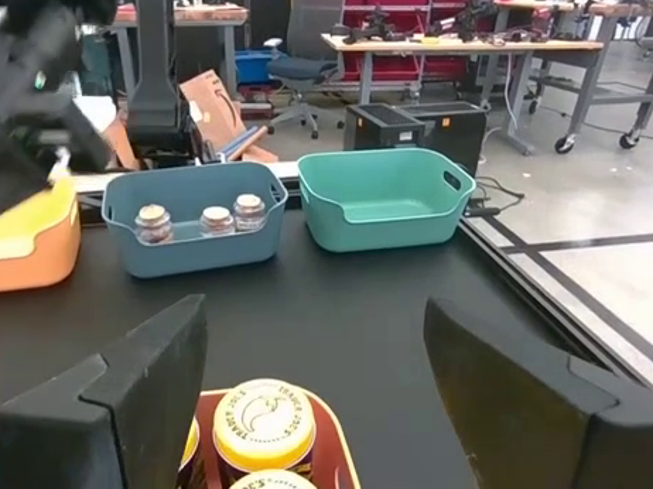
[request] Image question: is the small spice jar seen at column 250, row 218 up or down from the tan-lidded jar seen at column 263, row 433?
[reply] up
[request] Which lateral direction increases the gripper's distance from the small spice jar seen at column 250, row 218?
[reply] right
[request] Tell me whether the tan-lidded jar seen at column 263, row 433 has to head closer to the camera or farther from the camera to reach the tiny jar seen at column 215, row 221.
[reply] farther
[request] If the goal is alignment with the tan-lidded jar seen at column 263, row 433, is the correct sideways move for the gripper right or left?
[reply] left
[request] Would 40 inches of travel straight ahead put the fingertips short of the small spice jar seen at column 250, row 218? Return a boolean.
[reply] false
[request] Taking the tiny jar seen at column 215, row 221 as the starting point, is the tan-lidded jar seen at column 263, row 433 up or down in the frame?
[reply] down
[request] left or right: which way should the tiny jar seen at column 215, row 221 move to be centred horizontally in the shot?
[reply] right
